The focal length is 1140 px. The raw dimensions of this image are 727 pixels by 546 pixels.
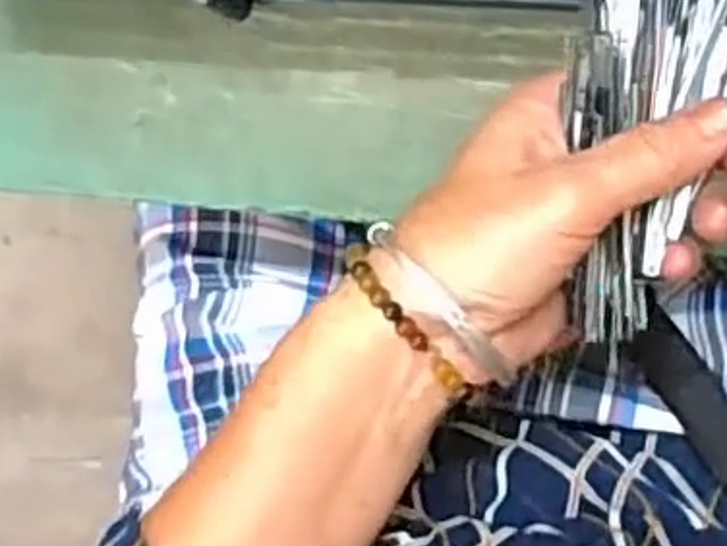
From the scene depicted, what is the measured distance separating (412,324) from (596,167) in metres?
0.068

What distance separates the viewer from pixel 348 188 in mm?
453

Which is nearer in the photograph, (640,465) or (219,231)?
(640,465)

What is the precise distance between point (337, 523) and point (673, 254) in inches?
5.06

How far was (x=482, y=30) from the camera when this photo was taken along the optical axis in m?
0.429

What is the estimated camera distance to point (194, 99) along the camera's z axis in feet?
1.496

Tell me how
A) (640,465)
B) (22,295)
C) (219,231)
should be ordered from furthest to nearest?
(22,295) → (219,231) → (640,465)

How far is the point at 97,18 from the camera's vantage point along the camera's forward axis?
1.483ft

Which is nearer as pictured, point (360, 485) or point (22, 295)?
point (360, 485)

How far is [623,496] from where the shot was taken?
40.5cm

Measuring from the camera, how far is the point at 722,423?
0.447m

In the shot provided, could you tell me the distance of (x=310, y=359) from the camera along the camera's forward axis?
0.331 meters

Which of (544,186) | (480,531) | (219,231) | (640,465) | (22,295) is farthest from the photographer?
(22,295)

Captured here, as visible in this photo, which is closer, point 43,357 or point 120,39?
point 120,39

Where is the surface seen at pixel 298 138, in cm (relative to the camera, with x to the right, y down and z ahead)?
(-2.5, -5.3, 45.5)

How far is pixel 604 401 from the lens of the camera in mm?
458

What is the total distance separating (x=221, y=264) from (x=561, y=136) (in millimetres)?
232

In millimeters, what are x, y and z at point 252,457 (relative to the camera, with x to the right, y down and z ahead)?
(-32, 53, 337)

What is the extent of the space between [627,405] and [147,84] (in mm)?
230

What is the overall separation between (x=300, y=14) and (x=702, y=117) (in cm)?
18.1

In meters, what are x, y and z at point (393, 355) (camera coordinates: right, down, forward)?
(0.009, 0.024, 0.331)

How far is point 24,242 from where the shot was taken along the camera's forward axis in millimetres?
1121

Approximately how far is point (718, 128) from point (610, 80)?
0.037 m
